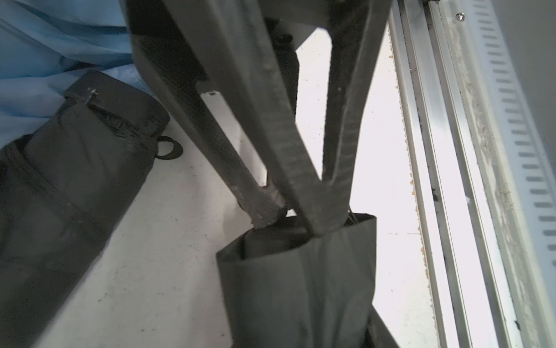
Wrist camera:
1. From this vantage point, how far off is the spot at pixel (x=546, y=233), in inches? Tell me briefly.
The estimated depth of the spot at pixel (x=546, y=233) from the camera is 5.8 inches.
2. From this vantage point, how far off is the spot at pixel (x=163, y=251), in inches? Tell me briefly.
The estimated depth of the spot at pixel (x=163, y=251) from the camera is 5.6 inches.
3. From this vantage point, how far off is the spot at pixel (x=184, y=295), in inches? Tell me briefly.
The estimated depth of the spot at pixel (x=184, y=295) from the camera is 5.3 inches.
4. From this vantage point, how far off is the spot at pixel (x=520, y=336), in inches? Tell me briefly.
The estimated depth of the spot at pixel (x=520, y=336) from the camera is 5.0 inches.
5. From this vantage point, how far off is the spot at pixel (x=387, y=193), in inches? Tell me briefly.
The estimated depth of the spot at pixel (x=387, y=193) from the camera is 6.2 inches.
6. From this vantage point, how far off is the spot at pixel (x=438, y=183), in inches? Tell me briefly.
The estimated depth of the spot at pixel (x=438, y=183) from the camera is 6.3 inches.
